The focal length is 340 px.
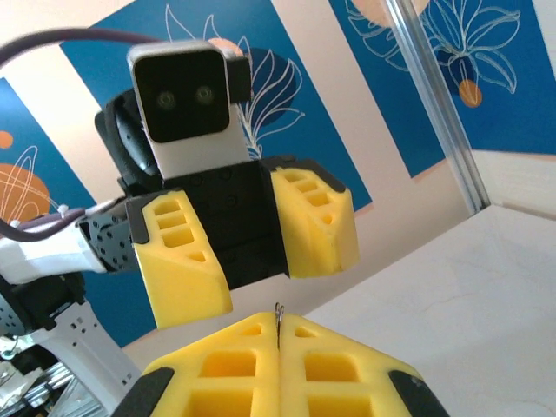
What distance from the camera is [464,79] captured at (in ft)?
2.242

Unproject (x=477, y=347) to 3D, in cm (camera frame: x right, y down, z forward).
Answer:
(28.9, 20.0, 48.5)

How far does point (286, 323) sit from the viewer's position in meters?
0.083

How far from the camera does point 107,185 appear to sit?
2.396 feet

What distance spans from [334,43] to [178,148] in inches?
26.29

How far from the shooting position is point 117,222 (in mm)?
272

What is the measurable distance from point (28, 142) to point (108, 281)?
0.335m

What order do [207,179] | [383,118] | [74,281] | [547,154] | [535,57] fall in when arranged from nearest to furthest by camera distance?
[207,179], [74,281], [535,57], [547,154], [383,118]

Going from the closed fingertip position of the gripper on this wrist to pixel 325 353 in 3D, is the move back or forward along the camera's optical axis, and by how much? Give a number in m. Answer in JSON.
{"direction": "back", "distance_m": 0.024}

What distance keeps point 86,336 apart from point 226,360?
46.2cm

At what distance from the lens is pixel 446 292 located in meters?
0.615

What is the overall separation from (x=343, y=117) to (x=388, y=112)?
107 mm

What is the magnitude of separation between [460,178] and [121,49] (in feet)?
2.661

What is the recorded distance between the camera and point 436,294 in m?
0.622

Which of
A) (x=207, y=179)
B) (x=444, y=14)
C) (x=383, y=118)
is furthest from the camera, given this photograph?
(x=383, y=118)

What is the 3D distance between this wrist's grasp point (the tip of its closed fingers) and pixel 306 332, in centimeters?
1.6

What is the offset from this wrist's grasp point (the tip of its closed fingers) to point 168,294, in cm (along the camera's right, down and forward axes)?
(-3.8, -0.4, 2.2)

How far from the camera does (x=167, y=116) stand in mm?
167

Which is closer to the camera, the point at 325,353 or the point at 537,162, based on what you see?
the point at 325,353

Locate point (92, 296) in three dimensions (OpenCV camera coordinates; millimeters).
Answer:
(-421, 202, 776)

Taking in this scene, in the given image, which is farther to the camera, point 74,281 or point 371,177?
point 371,177

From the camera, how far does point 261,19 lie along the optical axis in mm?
705

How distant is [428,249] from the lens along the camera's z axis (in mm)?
757

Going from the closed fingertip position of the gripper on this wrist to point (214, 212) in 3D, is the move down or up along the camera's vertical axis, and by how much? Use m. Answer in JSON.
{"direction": "up", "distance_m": 0.032}

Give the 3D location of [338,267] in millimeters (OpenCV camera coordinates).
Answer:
(23, 22, 126)

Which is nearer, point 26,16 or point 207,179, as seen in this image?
point 207,179

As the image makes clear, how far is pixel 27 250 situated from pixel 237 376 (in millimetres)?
380
